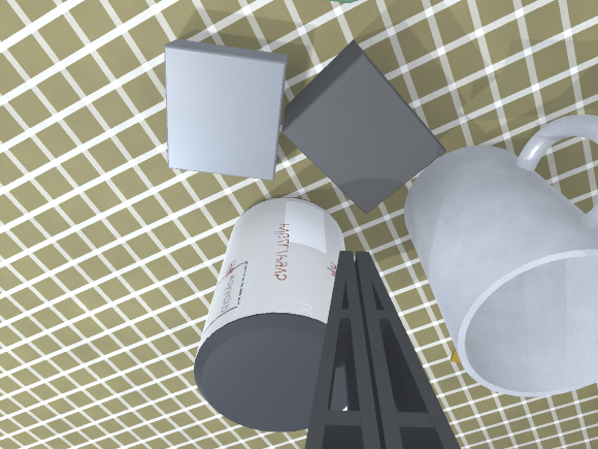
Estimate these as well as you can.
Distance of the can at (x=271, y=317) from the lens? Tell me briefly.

Estimated at 16.7 cm.

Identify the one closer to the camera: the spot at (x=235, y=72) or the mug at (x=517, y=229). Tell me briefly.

the mug at (x=517, y=229)

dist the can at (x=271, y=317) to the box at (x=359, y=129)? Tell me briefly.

Roughly 9.2 cm.

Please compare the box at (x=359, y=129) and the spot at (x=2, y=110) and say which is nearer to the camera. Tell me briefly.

The closer one is the box at (x=359, y=129).

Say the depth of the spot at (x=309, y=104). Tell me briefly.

Somewhere near 18.6 cm.

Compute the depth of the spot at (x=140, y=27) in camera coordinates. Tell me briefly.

I'd estimate 21.1 cm.

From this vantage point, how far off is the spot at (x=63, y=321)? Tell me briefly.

Maybe 31.4 cm.

